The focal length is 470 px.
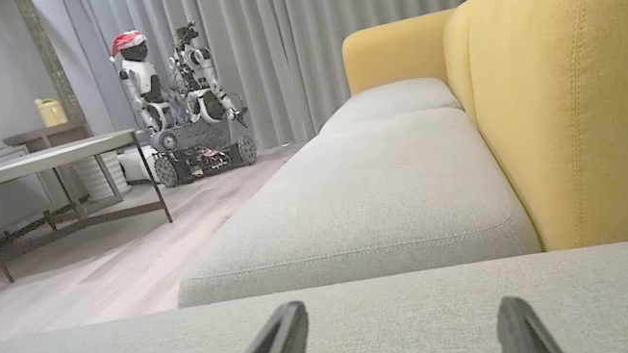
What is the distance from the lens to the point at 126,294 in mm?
1724

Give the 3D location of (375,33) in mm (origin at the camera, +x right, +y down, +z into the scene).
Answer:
(380, -845, 3041)

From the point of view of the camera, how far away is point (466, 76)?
1.680 metres

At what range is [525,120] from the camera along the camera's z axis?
0.701m

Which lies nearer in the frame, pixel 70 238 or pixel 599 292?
pixel 599 292

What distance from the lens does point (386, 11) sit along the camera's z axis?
3783mm

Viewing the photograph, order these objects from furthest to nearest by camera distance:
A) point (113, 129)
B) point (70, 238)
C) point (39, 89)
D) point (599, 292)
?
point (113, 129) → point (39, 89) → point (70, 238) → point (599, 292)

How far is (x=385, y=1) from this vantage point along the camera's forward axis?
3.769 m

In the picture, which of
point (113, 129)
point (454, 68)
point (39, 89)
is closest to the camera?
point (454, 68)

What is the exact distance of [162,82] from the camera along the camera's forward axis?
4069 millimetres

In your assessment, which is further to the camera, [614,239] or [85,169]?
[85,169]

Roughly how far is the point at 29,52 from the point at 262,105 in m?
1.577

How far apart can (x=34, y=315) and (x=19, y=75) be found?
234.4cm

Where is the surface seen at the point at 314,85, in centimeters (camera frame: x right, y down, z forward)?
(1.6, -70.6, 403.6)

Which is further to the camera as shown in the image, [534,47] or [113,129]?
[113,129]

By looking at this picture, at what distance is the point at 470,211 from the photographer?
2.224 feet

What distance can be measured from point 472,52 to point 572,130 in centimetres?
97.2

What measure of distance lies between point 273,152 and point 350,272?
10.986ft

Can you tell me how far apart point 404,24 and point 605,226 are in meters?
2.597

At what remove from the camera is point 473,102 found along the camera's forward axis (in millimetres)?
1629

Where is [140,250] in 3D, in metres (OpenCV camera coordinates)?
(-0.757, 0.335, 2.212)

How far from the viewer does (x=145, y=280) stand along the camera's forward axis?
5.946 ft

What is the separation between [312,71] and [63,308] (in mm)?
2734
